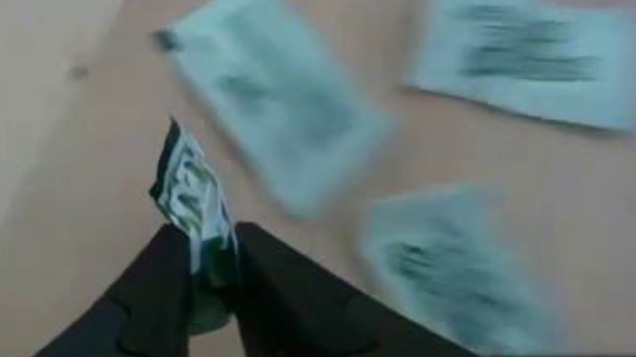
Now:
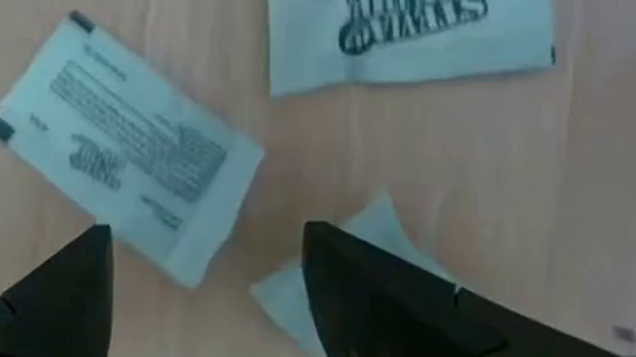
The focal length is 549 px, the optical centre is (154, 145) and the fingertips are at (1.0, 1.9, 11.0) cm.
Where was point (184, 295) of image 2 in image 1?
[287, 223]
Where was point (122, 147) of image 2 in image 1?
[272, 84]
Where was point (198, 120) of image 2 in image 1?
[341, 86]
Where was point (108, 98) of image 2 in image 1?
[270, 45]
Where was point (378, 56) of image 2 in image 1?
[499, 82]
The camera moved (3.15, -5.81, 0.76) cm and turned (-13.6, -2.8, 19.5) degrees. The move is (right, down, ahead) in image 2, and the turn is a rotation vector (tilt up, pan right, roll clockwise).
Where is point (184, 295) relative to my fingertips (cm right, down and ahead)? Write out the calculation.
In image 1: (287, 223)
Lens distortion: small
With the camera's turn undone = (287, 223) rotated by (13.6, 2.8, -19.5) degrees = (313, 40)
Disparity in y = 40 - 295 = -255 px
Pixels from centre = 40 - 145 = -105 px
Depth = (focal length · move down - pixels from centre · move ahead) / disparity = (549 · (-5.81) - (-105) · 0.76) / (-255) = (-3189.69 - (-79.8)) / (-255) = -3109.89 / (-255) = 12.2 cm
Right of the camera = (x - centre x) · depth / focal length = (184 - 154) · 12.2 / 549 = 0.7 cm
Down from the camera = (y - centre y) · depth / focal length = (295 - 145) · 12.2 / 549 = 3.3 cm
From the fingertips = (right, down, depth) - fingertips = (0.7, 3.3, 12.2) - (1.0, 1.9, 11.0) = (-0.3, 1.4, 1.2) cm
Between the fingers? maybe
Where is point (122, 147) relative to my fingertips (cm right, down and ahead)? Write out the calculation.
In image 1: (272, 84)
Lens distortion: small
With the camera's turn undone = (272, 84) rotated by (13.6, 2.8, -19.5) degrees = (256, -98)
Disparity in y = -98 - 147 = -245 px
Pixels from centre = -98 - 145 = -243 px
Depth = (focal length · move down - pixels from centre · move ahead) / disparity = (549 · (-5.81) - (-243) · 0.76) / (-245) = (-3189.69 - (-184.68)) / (-245) = -3005.01 / (-245) = 12.3 cm
Right of the camera = (x - centre x) · depth / focal length = (122 - 154) · 12.3 / 549 = -0.7 cm
Down from the camera = (y - centre y) · depth / focal length = (147 - 145) · 12.3 / 549 = 0.0 cm
From the fingertips = (right, down, depth) - fingertips = (-0.7, 0.0, 12.3) - (1.0, 1.9, 11.0) = (-1.7, -1.9, 1.3) cm
Between the fingers? no
